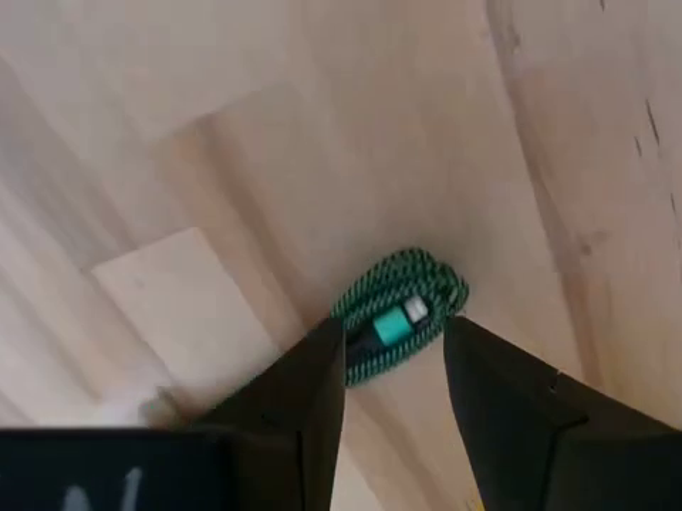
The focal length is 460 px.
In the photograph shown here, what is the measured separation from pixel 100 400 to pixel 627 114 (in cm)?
20.4

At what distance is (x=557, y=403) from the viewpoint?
0.064 metres

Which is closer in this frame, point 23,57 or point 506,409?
point 506,409

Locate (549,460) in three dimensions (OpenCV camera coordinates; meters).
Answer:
(0.028, 0.028, 0.060)

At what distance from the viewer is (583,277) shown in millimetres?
139

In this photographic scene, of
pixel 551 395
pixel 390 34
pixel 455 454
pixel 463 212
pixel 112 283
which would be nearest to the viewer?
pixel 551 395

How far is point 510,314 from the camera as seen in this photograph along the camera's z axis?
148mm

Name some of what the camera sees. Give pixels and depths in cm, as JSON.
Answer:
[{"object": "pale wooden counter", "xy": [111, 169], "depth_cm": 13.3}]

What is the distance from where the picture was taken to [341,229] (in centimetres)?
13.7

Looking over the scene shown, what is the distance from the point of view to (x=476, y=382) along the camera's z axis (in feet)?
0.277

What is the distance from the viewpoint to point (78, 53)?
0.118 metres

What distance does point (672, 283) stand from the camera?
0.454 feet

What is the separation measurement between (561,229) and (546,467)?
3.46 inches

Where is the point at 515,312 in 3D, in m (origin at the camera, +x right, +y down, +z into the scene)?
(0.057, 0.019, 0.148)

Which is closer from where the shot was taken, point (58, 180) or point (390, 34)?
point (390, 34)

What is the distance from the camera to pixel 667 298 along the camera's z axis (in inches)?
5.55

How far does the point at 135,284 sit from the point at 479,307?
0.370 ft

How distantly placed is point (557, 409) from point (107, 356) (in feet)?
0.522
